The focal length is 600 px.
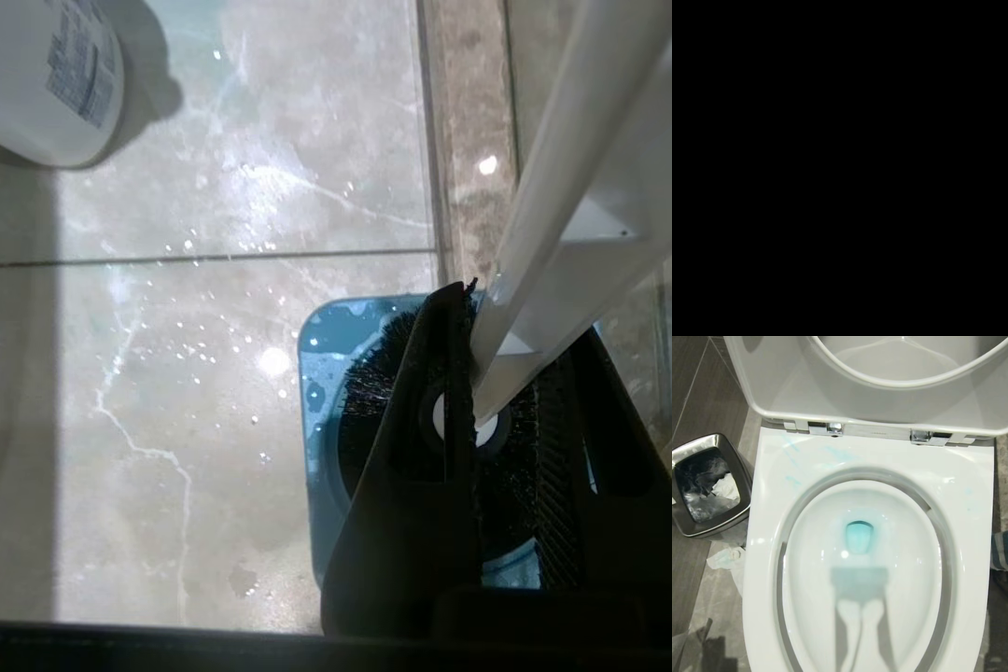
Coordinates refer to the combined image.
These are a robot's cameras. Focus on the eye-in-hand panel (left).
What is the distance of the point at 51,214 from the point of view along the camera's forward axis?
0.374m

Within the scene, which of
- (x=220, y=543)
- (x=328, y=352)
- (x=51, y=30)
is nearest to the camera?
(x=328, y=352)

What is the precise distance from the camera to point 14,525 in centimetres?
37.1

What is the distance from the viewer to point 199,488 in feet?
1.206

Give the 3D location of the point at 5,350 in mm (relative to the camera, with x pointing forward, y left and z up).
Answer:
(373, 181, -8)

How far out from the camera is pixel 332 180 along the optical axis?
0.368 metres

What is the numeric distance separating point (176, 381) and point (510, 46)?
266 mm

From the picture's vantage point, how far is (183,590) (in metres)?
0.367

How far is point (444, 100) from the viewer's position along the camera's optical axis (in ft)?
1.057

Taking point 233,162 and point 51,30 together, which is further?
point 233,162

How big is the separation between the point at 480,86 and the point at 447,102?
0.065 ft

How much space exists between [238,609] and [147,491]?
8.7cm

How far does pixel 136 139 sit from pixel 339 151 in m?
0.116

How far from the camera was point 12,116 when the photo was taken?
0.302 metres

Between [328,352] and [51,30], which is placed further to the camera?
[51,30]

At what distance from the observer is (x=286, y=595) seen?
36.6 cm

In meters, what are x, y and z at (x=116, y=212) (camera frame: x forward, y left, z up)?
(0.372, 0.123, 0.071)
